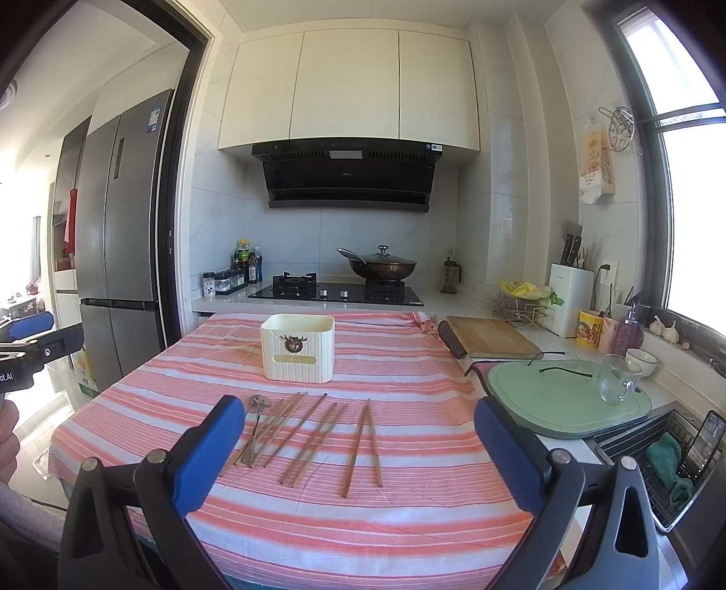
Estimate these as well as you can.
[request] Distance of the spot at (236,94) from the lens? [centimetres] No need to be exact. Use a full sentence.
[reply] The spot at (236,94) is at a depth of 99 cm.
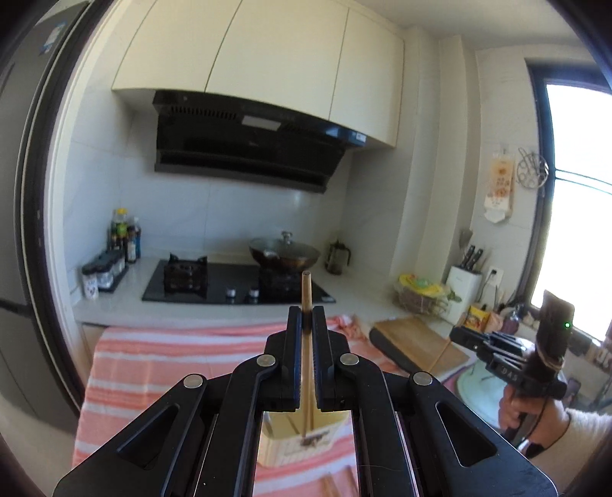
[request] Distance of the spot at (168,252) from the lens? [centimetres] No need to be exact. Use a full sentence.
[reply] The spot at (168,252) is at a depth of 108 cm.
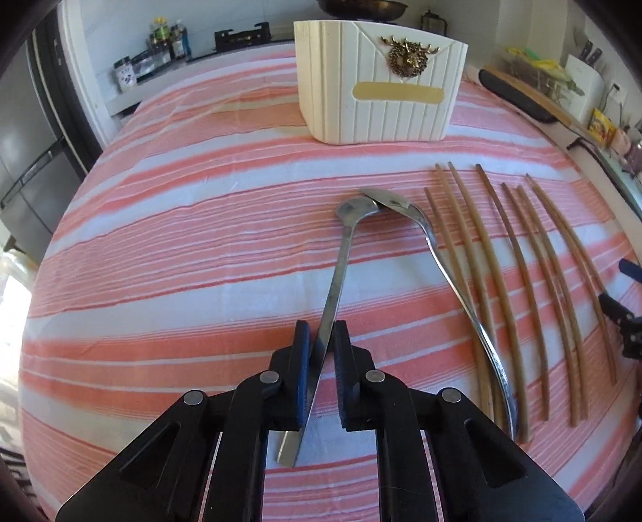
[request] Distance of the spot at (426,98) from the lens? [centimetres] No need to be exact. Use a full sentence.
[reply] The spot at (426,98) is at a depth of 18 cm.
